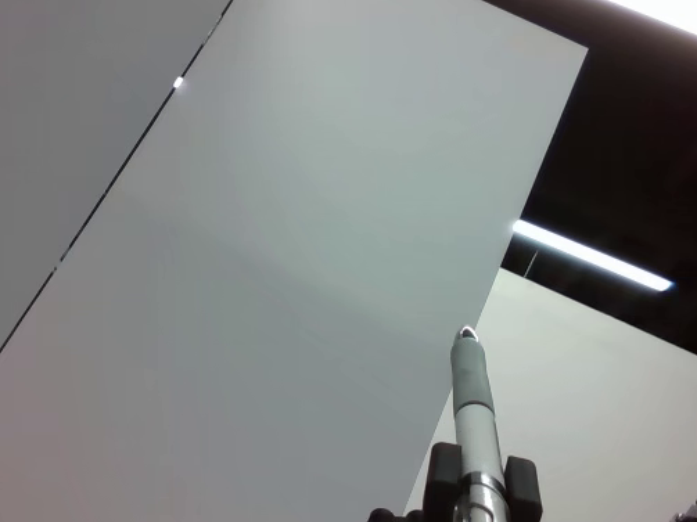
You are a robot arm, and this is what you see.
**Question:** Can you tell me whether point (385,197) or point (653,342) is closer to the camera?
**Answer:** point (385,197)

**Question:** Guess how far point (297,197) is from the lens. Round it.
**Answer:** about 0.89 m

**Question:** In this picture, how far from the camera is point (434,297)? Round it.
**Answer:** about 0.88 m

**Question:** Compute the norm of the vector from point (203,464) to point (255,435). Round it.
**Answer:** about 0.05 m

